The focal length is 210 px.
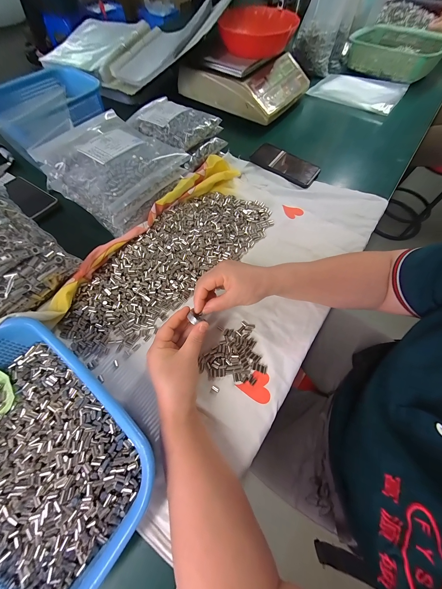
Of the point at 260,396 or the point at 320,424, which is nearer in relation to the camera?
the point at 260,396

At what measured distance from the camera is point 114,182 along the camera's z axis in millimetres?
343

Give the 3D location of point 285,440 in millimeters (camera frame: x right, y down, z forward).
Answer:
(119, 269, 382)

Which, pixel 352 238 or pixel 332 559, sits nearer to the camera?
pixel 332 559

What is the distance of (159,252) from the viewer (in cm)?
37.7

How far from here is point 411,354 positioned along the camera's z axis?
0.747ft

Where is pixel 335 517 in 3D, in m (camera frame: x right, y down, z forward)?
(0.183, 0.357, 0.331)

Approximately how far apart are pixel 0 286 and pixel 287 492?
546 mm

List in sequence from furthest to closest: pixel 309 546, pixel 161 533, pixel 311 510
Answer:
pixel 309 546 > pixel 311 510 > pixel 161 533

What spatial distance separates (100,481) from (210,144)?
0.611 meters

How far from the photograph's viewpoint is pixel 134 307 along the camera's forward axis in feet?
1.132

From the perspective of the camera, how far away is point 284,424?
39.9cm

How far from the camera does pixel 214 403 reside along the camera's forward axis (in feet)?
0.942

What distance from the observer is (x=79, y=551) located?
0.673ft

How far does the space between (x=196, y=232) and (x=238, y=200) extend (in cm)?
13.7

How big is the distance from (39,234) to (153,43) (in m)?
0.849

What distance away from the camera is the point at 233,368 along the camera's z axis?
30.6 cm

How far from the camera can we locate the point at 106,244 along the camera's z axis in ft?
1.170

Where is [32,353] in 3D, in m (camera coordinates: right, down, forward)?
(-0.277, 0.086, 0.304)

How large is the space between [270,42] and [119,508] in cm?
95.1

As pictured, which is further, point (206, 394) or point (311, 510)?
point (311, 510)

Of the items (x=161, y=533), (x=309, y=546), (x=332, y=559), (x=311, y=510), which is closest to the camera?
(x=161, y=533)

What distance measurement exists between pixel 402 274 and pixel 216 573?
1.248 ft
